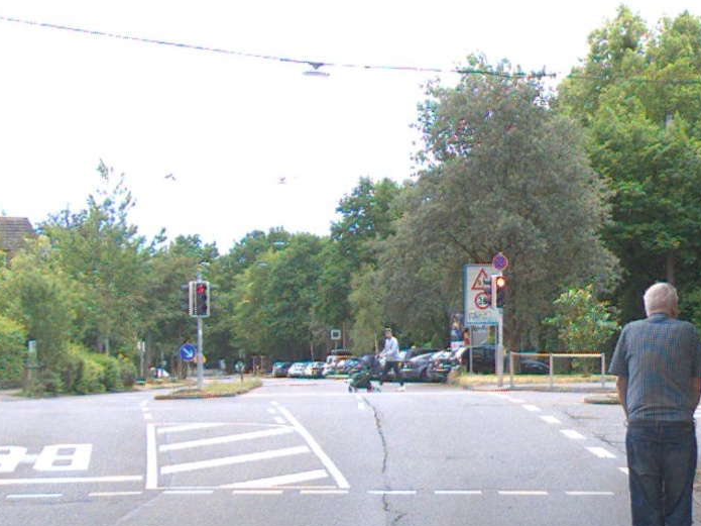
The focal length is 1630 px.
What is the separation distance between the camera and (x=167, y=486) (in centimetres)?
1819

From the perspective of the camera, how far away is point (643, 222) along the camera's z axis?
64.5m

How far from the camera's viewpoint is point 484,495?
17045mm

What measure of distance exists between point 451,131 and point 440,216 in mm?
3224

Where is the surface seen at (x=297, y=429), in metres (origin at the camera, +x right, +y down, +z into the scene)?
(-0.85, 2.57, 26.73)

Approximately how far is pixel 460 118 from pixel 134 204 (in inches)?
664

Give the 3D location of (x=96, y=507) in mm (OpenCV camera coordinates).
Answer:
(-2446, 2270, 16308)

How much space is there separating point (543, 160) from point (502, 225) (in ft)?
9.68

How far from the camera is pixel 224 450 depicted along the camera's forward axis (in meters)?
23.1

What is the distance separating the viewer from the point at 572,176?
55085mm

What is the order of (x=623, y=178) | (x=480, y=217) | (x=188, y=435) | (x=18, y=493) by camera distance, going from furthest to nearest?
(x=623, y=178)
(x=480, y=217)
(x=188, y=435)
(x=18, y=493)

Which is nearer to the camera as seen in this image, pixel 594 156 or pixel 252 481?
pixel 252 481

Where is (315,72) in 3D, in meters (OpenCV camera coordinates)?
(-0.62, -3.39, 31.22)

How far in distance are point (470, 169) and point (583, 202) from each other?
13.1 ft

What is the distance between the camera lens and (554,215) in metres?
54.2

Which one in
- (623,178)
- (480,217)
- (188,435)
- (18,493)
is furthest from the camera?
(623,178)

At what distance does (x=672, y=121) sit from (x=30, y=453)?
1809 inches

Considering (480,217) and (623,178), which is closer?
(480,217)

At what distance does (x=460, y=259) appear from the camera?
59.7 m

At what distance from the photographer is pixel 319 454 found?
73.3 ft

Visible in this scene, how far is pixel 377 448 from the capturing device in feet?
75.6

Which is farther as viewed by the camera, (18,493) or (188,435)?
(188,435)

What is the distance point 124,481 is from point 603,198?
41.2 m
